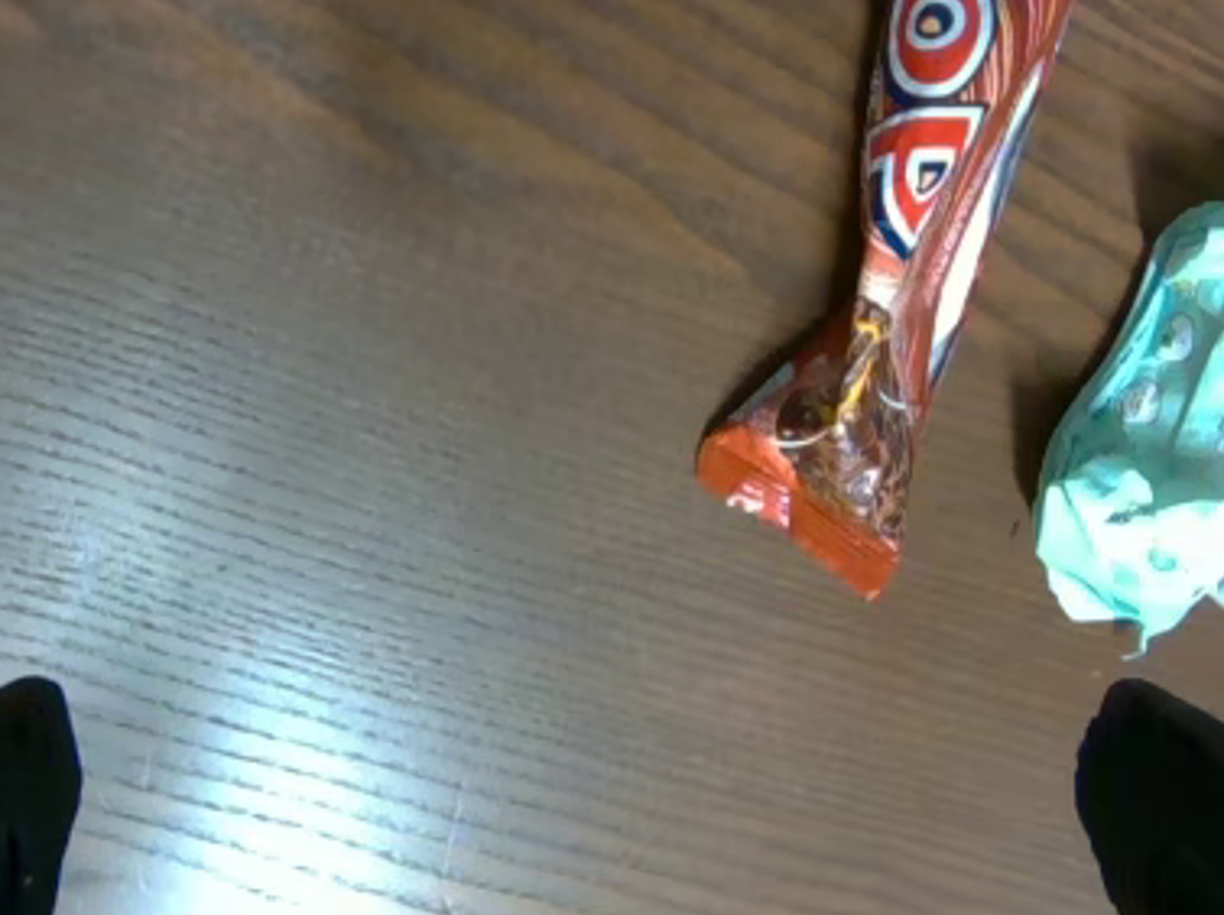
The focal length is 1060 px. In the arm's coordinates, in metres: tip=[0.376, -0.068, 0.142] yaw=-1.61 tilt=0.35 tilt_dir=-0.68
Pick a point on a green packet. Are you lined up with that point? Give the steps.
Green packet: pixel (1176, 439)
Going straight down, the gripper lands at: (434, 403)
Error right in the picture ≈ 0.166 m
Error up in the picture ≈ -0.007 m
Picture right, in the arm's axes = (cos(yaw), sin(yaw)) = (cos(-1.61), sin(-1.61)) = (-0.039, -0.999)
Picture up, in the arm's axes = (-sin(yaw), cos(yaw)) = (0.999, -0.039)
Move = error right * picture right + error up * picture up = 0.166 * (-0.039, -0.999) + (-0.007) * (0.999, -0.039) = (-0.013, -0.166) m
Goal = tip + move = (0.376, -0.068) + (-0.013, -0.166) = (0.363, -0.234) m
Distance to move = sqrt((-0.013)^2 + (-0.166)^2) = 0.167 m
Lined up (within 0.02 m)? 0.167 >= 0.02, so no
